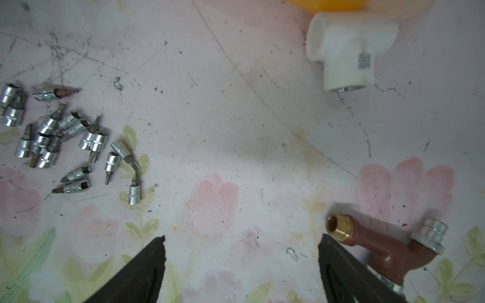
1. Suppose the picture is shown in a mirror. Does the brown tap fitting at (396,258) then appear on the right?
no
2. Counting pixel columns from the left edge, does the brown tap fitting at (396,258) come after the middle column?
yes
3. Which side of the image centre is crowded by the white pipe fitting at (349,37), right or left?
right
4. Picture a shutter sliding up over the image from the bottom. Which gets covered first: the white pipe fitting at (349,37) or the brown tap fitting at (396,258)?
the brown tap fitting
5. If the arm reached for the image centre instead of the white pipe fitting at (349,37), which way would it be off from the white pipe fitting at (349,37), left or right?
left
